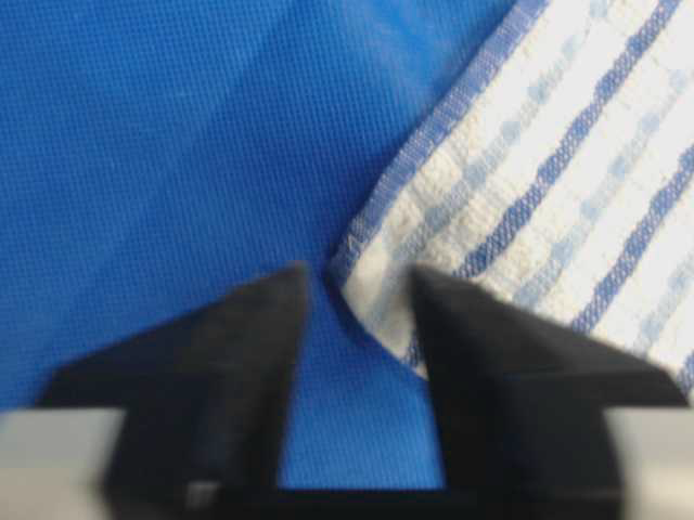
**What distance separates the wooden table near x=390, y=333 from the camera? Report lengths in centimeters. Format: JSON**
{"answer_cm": null}

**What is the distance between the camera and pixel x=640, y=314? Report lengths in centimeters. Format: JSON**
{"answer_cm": 16.8}

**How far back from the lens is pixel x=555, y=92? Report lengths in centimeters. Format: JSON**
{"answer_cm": 16.7}

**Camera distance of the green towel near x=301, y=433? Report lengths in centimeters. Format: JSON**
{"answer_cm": null}

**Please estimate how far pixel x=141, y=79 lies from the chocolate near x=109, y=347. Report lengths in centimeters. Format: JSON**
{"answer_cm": null}

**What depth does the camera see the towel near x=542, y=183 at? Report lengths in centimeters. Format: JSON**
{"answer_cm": 16.7}

